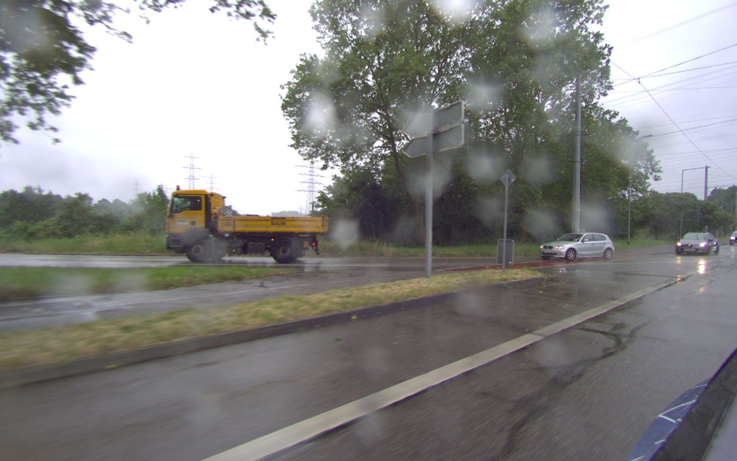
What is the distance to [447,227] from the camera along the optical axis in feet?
105

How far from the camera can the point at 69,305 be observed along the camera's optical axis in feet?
21.5

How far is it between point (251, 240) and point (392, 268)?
6511mm

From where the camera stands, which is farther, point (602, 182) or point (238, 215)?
point (602, 182)

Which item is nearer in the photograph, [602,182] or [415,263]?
[415,263]

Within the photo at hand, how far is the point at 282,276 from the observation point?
1167cm

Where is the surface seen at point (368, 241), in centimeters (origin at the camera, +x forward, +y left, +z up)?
(2303, -1, -63)

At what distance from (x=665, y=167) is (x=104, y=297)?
42490 mm

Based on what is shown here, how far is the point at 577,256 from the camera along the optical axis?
19224 millimetres

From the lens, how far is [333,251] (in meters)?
21.3

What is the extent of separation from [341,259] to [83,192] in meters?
25.1

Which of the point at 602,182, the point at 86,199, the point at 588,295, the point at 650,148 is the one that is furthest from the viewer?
the point at 650,148

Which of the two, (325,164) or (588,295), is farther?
(325,164)

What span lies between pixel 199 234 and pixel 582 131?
84.6 ft

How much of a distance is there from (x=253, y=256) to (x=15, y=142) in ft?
37.9

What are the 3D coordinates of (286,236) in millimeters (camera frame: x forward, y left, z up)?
(16120, 3485, -242)

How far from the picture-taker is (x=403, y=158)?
27420 mm

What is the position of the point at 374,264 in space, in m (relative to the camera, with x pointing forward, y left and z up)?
(15.38, -0.22, -1.32)

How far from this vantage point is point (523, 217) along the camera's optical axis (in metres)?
32.3

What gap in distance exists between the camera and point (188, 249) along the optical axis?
17.0 meters

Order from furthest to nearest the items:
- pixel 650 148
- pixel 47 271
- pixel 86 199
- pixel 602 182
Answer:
1. pixel 650 148
2. pixel 86 199
3. pixel 602 182
4. pixel 47 271

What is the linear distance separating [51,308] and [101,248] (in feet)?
60.1

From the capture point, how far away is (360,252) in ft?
70.2
